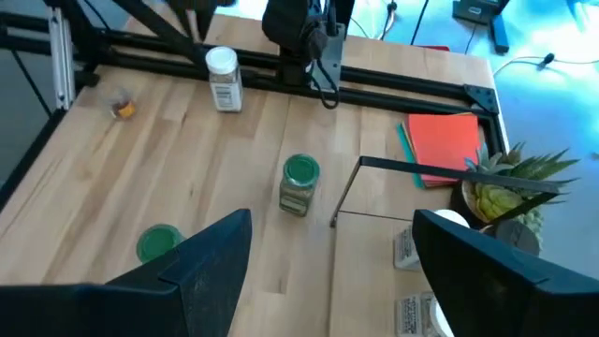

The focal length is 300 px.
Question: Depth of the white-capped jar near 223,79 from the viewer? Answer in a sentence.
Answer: The white-capped jar near 223,79 sits 45.6 centimetres from the camera.

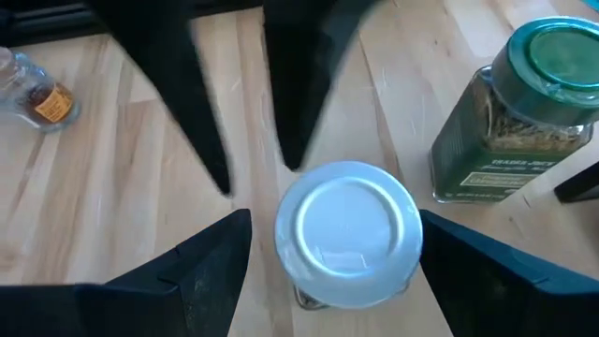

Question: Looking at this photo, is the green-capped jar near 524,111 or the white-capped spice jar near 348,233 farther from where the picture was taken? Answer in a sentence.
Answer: Depth comparison of the green-capped jar near 524,111 and the white-capped spice jar near 348,233: the farther is the green-capped jar.

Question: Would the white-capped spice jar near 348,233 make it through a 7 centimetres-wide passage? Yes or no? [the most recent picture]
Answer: Yes

